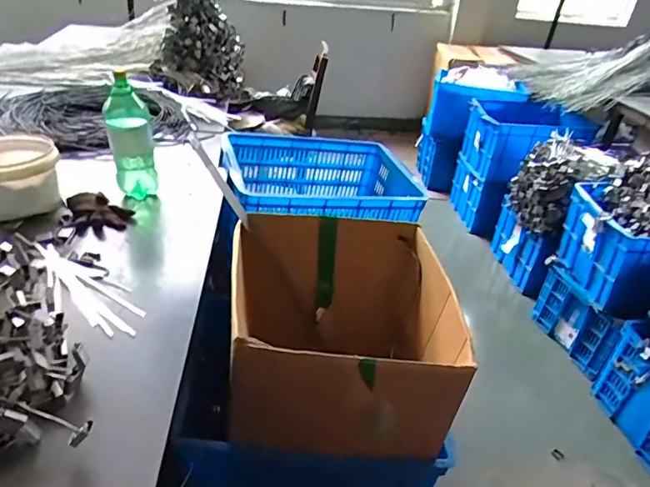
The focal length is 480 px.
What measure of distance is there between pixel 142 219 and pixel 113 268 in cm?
22.6

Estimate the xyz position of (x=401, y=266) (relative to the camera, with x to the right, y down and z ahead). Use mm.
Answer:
(203, 61, 1276)

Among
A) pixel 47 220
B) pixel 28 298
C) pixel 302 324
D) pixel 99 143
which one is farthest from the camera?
pixel 99 143

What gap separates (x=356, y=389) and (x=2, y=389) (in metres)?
0.571

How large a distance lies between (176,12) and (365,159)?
44.43 inches

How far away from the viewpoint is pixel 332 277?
53.39 inches

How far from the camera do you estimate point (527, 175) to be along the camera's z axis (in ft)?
7.836

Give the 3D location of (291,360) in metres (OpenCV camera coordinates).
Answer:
(-0.061, 0.212, 0.866)

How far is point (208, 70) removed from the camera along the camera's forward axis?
2.223 metres

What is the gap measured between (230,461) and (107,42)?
2.225 meters

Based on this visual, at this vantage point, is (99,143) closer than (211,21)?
Yes

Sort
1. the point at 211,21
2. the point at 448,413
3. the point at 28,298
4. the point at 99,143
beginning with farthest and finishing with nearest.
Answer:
the point at 211,21, the point at 99,143, the point at 448,413, the point at 28,298

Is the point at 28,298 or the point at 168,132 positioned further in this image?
the point at 168,132

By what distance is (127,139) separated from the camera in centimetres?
120.4

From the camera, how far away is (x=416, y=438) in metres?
1.013

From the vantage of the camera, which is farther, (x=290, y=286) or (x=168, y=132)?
(x=168, y=132)

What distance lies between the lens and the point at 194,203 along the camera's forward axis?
130.5 centimetres

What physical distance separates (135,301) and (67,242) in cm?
28.5

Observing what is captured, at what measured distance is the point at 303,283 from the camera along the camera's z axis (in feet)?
4.417

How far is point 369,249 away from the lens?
4.240 feet

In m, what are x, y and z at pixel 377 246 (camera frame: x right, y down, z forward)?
(0.142, 0.008, 1.281)

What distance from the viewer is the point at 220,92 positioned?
2.101 meters

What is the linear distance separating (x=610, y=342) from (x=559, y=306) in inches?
10.24
